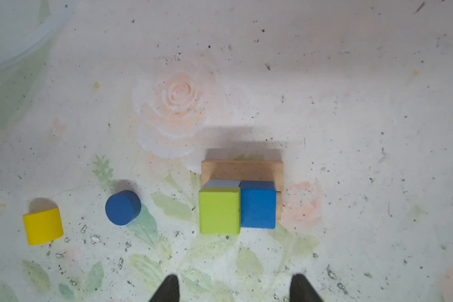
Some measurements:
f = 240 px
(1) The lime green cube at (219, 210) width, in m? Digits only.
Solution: 0.030
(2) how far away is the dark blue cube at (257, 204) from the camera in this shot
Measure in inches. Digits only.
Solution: 7.5
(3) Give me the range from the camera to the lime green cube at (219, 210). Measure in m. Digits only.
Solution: 0.179
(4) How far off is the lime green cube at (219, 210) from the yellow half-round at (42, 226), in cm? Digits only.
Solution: 20.2
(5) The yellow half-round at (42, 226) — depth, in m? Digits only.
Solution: 0.249
